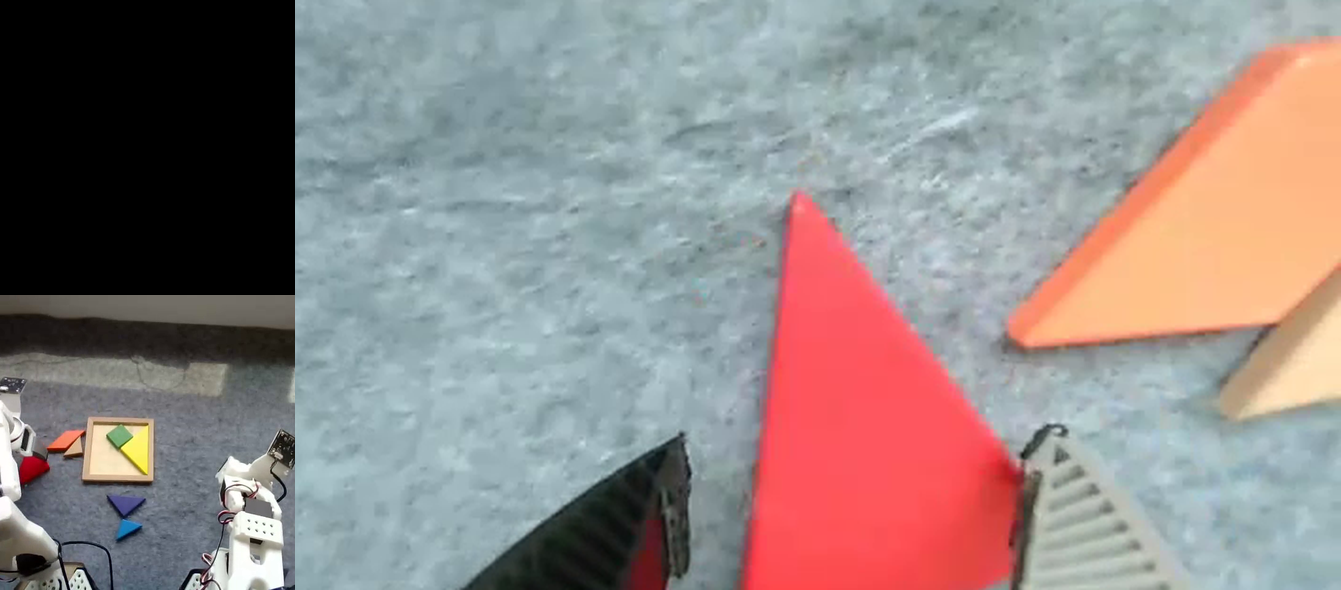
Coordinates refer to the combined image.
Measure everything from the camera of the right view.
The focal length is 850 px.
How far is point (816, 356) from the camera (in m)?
0.12
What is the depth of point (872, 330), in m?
0.12
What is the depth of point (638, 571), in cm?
10.5
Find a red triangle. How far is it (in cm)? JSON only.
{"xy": [859, 472], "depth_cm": 12.6}
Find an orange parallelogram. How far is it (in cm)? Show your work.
Position in the image: (1228, 216)
Edges: (1152, 166), (1296, 304)
Size in pixels = √((1296 - 1152)² + (304 - 166)²) = 199 px
Actual size ≈ 2.6 cm
Depth = focal length × actual size / size in pixels = 850 × 2.6 / 199 = 11.1 cm
